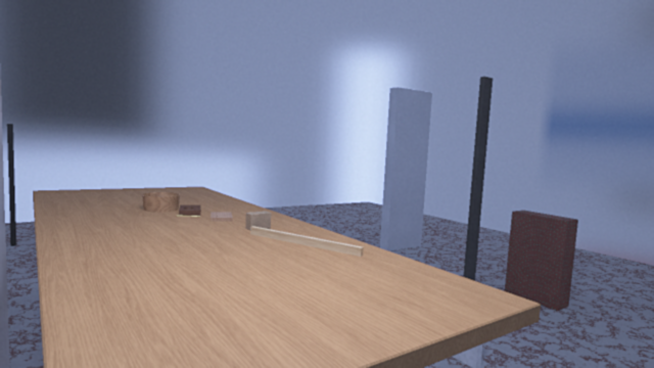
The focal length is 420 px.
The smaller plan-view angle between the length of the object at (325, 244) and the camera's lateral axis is 31°.
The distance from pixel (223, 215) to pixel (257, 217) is 173 millimetres.
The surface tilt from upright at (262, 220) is 0°.
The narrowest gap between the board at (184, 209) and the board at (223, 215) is 27 millimetres.
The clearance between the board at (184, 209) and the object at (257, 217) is 210 millimetres.
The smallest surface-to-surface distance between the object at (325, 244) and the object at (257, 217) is 29 millimetres.
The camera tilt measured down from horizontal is 6°.
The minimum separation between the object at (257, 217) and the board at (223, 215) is 103 millimetres.
